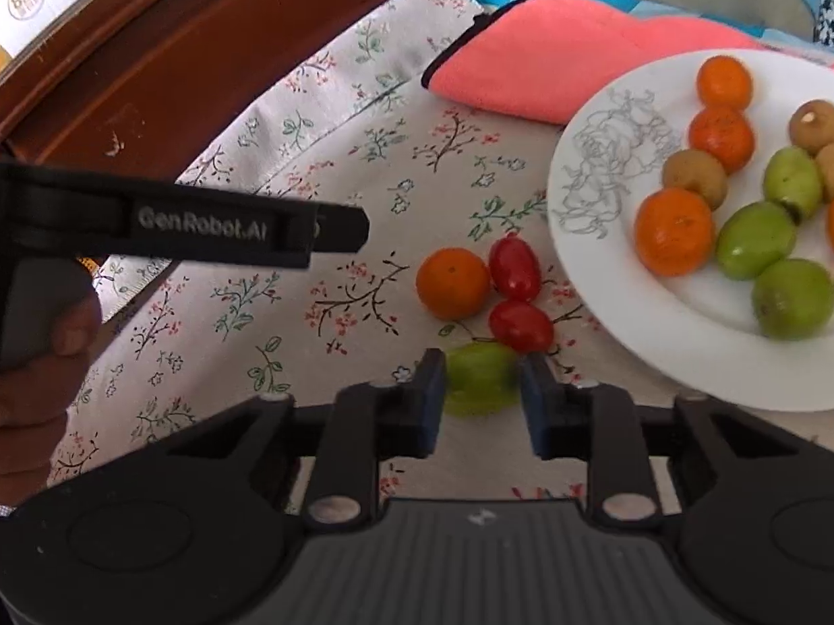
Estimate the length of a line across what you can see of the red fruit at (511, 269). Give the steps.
Real size ≈ 2.1 cm
Endpoints: (490, 275), (539, 263)
Size in the image = √((539 - 490)² + (275 - 263)²) = 50 px
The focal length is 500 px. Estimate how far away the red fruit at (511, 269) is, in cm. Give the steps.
Depth = focal length · real size / size in the image = 500 · 2.1 / 50 = 21.0 cm
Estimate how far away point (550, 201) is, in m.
0.22
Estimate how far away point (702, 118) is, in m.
0.21
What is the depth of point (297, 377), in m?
0.22
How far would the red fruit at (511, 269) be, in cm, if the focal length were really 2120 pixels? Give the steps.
Depth = focal length · real size / size in the image = 2120 · 2.1 / 50 = 89.0 cm
